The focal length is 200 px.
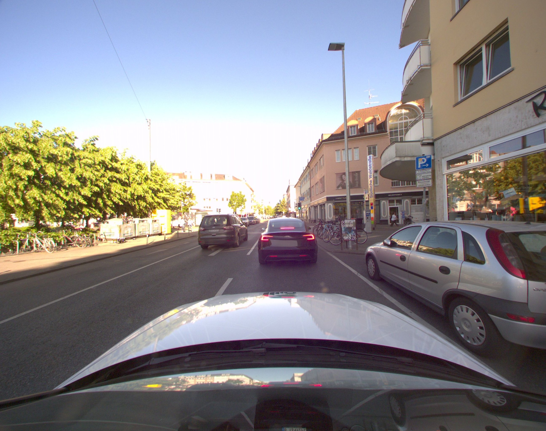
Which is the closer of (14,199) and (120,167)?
(14,199)

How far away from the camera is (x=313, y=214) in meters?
37.3

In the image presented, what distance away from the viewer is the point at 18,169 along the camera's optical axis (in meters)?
9.65

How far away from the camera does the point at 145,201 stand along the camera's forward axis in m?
18.0

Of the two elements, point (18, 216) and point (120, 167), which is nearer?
point (18, 216)

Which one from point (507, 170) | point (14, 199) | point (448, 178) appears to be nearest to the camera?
point (448, 178)

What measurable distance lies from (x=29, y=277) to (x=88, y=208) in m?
8.26

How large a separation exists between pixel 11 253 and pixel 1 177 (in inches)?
140

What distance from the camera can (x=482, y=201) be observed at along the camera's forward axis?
7.14m

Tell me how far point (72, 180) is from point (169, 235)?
8843 millimetres

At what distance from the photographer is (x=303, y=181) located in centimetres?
5108

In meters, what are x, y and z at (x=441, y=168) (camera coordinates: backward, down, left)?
(-8.22, -1.81, -6.62)

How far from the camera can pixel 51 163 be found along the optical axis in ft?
37.1

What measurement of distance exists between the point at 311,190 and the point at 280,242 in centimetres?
3406

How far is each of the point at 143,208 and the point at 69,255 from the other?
9006mm

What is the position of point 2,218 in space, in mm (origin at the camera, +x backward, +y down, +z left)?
(-9640, 200, 12951)

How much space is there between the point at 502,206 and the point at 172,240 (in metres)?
17.6

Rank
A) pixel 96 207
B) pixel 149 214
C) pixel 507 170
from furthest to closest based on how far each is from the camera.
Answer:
pixel 149 214 > pixel 96 207 > pixel 507 170

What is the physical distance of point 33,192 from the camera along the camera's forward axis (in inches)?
387

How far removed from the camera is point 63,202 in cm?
1118

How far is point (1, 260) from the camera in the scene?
867 centimetres

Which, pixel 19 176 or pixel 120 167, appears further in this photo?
pixel 120 167

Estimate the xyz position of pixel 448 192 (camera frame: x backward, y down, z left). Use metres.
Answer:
(-8.13, -0.87, -6.84)
